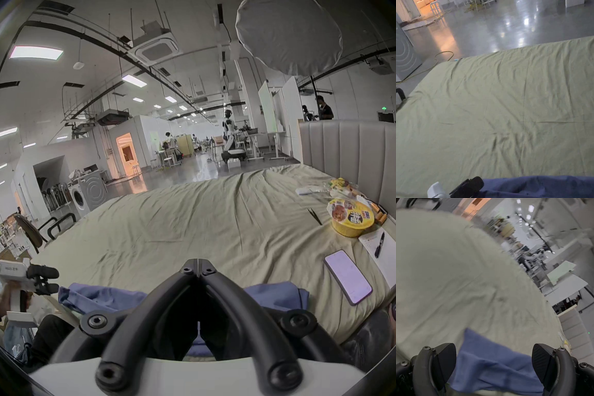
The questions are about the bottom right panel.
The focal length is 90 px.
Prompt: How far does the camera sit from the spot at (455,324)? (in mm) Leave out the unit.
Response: 155

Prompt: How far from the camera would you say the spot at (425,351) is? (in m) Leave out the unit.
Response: 0.058

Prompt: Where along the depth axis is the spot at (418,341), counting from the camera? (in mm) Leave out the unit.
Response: 94

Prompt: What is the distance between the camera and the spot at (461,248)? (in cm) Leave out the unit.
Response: 31.9

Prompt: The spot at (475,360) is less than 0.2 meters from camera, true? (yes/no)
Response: Yes.

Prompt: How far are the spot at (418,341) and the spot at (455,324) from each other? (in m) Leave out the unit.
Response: 0.075

